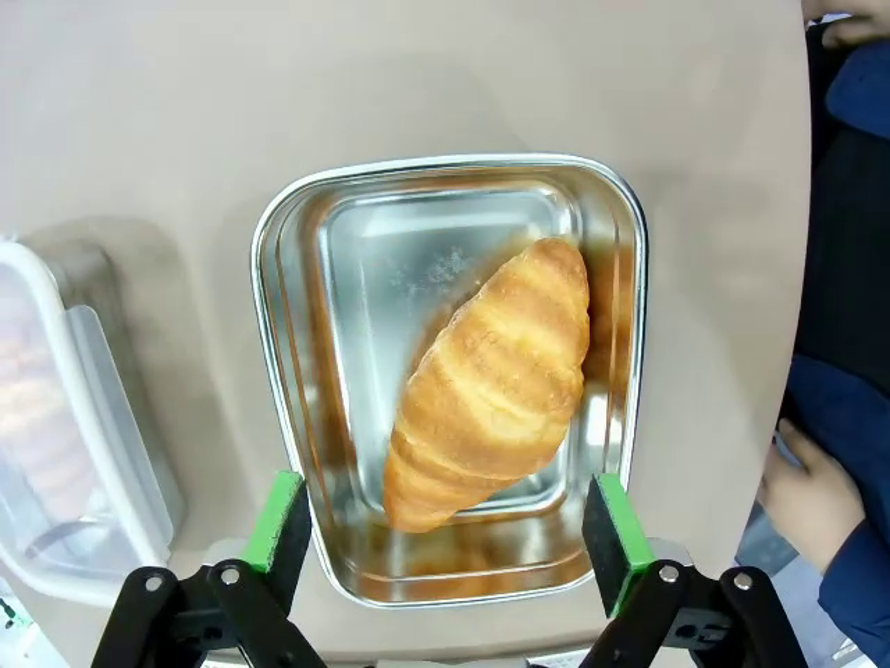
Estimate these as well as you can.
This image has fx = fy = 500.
<question>Could you tell me whether the bread would fit into a gap 4.9 centimeters wide? Yes or no?</question>
<answer>No.</answer>
<question>Depth of the bread from the viewer?</question>
<answer>18.0 centimeters.</answer>
